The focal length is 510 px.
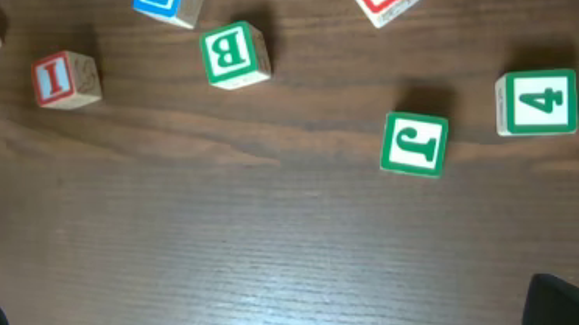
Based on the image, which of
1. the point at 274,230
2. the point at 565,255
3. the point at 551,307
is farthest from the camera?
the point at 274,230

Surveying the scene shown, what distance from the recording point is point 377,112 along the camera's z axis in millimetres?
295

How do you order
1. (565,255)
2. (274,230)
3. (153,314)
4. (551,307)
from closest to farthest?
(551,307) < (565,255) < (274,230) < (153,314)

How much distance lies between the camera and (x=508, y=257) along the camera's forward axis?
0.28 meters

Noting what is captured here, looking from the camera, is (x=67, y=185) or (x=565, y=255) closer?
(x=565, y=255)

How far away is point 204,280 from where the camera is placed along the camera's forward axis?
0.32 metres

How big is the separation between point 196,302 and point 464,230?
0.17 metres

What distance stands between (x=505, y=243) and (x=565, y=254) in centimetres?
2.9

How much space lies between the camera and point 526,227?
0.914ft

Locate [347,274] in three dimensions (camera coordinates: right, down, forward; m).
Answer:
(0.034, 0.066, 0.302)

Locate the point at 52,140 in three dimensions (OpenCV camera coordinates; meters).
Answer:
(-0.170, -0.016, 0.348)

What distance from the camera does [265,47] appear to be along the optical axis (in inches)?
12.01

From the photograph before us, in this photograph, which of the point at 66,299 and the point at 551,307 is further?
the point at 66,299

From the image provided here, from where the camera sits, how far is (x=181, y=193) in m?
0.33

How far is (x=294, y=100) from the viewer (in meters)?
0.31

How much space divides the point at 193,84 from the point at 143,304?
150mm

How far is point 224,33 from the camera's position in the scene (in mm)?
283

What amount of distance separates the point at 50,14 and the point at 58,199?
0.435 feet

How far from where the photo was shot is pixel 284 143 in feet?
1.01

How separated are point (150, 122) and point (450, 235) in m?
0.20

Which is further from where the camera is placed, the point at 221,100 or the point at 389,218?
the point at 221,100

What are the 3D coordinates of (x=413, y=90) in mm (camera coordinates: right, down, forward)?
(69, -41, 290)

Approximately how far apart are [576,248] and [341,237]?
0.12 metres
